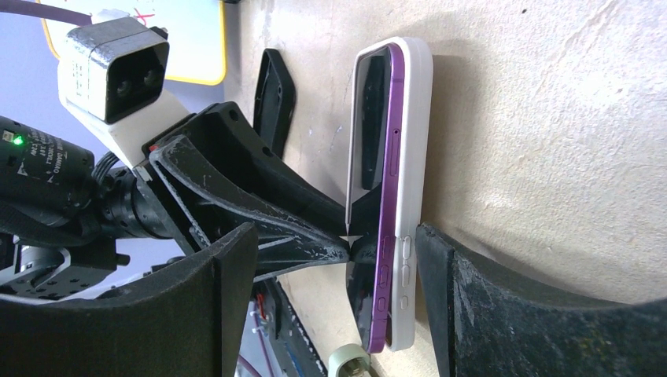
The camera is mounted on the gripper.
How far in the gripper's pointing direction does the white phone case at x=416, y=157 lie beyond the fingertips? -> It's 1.7 cm.
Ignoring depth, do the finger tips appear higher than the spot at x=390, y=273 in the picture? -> Yes.
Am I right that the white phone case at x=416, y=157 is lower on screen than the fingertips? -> No.
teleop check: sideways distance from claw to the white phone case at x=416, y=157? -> It's 3.3 cm to the right.
